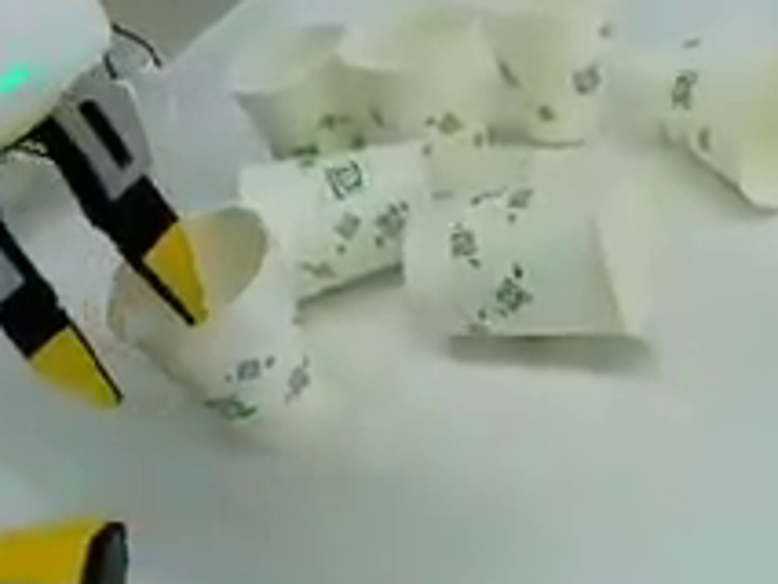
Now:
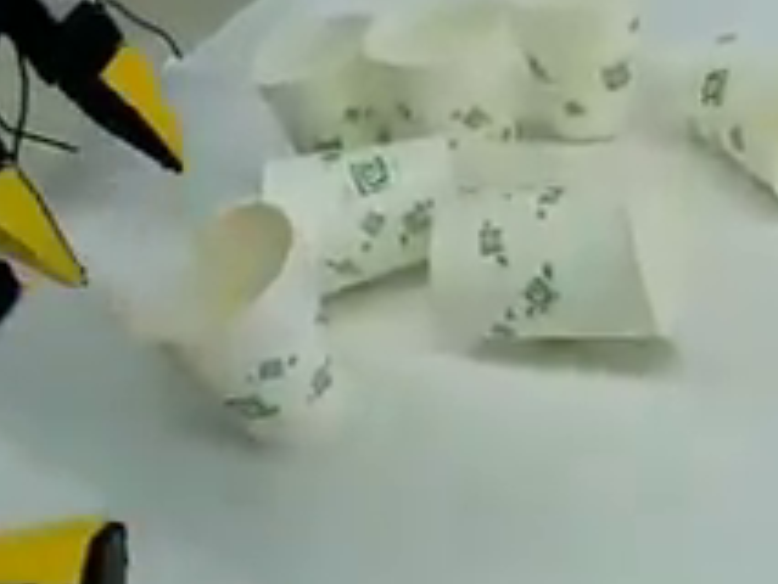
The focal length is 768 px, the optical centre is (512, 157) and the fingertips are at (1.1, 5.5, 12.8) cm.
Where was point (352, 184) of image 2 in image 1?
[328, 188]
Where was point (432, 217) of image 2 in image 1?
[406, 220]
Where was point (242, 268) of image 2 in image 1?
[220, 271]
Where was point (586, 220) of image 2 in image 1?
[554, 223]
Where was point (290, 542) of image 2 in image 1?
[270, 541]
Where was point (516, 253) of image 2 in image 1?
[487, 255]
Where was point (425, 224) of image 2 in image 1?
[399, 227]
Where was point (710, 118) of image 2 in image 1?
[679, 121]
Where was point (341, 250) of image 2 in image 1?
[318, 253]
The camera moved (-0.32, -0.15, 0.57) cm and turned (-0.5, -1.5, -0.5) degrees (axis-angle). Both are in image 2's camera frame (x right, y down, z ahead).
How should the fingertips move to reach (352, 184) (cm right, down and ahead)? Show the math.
In image 1: (328, 188)
Lens distortion: small
Corrected for the turn = (328, 188) rotated by (0.5, 1.5, 0.5) degrees = (349, 180)
Disparity in y = 180 - 184 = -4 px, too small to triangulate
Depth: about 32.6 cm
Right of the camera = (x - centre x) * depth / focal length = (352 - 512) * 32.6 / 768 = -6.8 cm
Down from the camera = (y - centre y) * depth / focal length = (184 - 157) * 32.6 / 768 = 1.1 cm
From the fingertips = (right, down, depth) - fingertips = (-6.8, 1.1, 32.6) - (1.1, 5.5, 12.8) = (-7.9, -4.4, 19.8) cm
Between the fingers? no
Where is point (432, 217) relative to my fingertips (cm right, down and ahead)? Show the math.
In image 1: (406, 220)
Lens distortion: small
Corrected for the turn = (406, 220) rotated by (0.5, 1.5, 0.5) degrees = (426, 212)
Disparity in x = 426 - 432 = -6 px, too small to triangulate
Depth: about 33.2 cm
Right of the camera = (x - centre x) * depth / focal length = (432 - 512) * 33.2 / 768 = -3.5 cm
Down from the camera = (y - centre y) * depth / focal length = (217 - 157) * 33.2 / 768 = 2.6 cm
From the fingertips = (right, down, depth) - fingertips = (-3.5, 2.6, 33.2) - (1.1, 5.5, 12.8) = (-4.6, -2.9, 20.4) cm
Between the fingers? no
